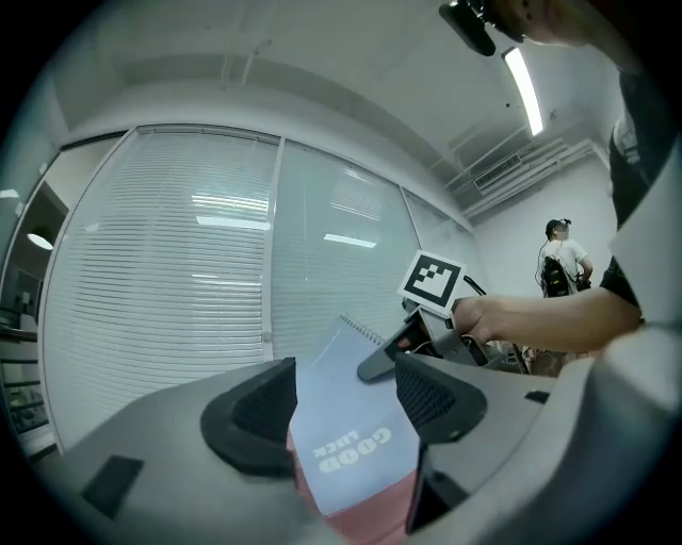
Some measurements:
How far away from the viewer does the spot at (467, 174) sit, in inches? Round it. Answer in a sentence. The scene depth at the spot at (467, 174) is 77 in.
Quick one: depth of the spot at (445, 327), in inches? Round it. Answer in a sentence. From the lens, the spot at (445, 327) is about 6 in away.
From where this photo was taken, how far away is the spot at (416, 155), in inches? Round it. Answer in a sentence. The spot at (416, 155) appears at a camera distance of 72 in.
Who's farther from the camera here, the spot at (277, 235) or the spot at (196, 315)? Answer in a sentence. In terms of distance to the camera, between the spot at (277, 235) and the spot at (196, 315) the larger belongs to the spot at (277, 235).
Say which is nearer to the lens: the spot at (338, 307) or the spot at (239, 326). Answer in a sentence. Out of the spot at (338, 307) and the spot at (239, 326), closest to the camera is the spot at (239, 326).
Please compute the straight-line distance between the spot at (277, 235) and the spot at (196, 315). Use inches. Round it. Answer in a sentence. The 3D distance between the spot at (277, 235) and the spot at (196, 315) comes to 17 in.
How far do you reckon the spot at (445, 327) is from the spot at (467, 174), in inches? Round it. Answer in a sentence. The 3D distance between the spot at (445, 327) and the spot at (467, 174) comes to 121 in.
